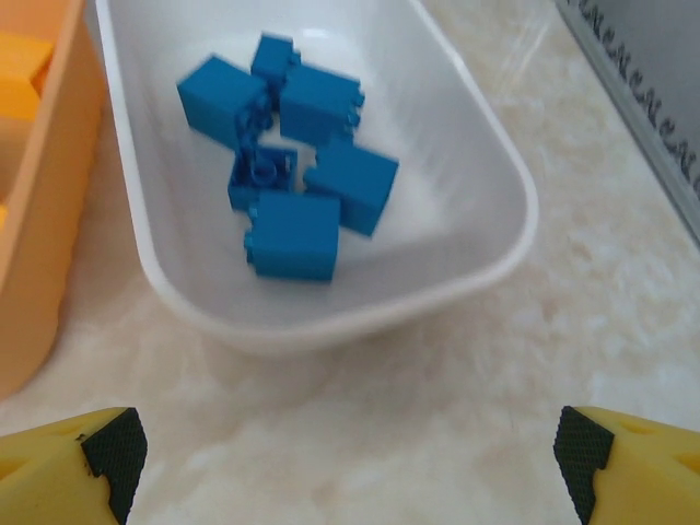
Prompt: For alignment with the white plastic tub at column 457, row 224, is a left correction of the hand required?
Response: no

Prompt: gripper to the slightly blue brick at column 226, row 104 move?? left right up down fwd back
Roughly is fine.
Response: left: 0.07 metres; up: 0.05 metres; forward: 0.18 metres

Prompt: how far do the fingers have to go forward to get to the white plastic tub at column 457, row 224
Roughly is fine.
Response: about 0.15 metres

